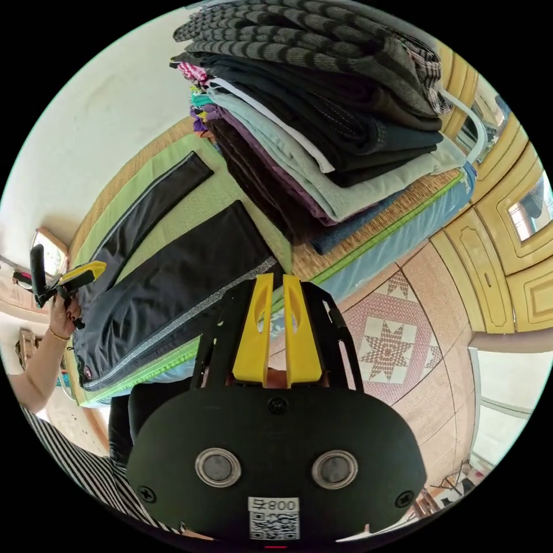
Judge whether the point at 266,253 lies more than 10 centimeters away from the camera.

Yes

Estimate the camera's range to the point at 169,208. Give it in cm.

Roughly 26.7 centimeters

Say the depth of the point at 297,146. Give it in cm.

Roughly 11.9 centimeters

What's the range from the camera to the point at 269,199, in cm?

Roughly 18.1 centimeters

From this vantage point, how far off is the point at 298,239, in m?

Roughly 0.162 meters

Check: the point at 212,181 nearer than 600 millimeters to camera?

Yes

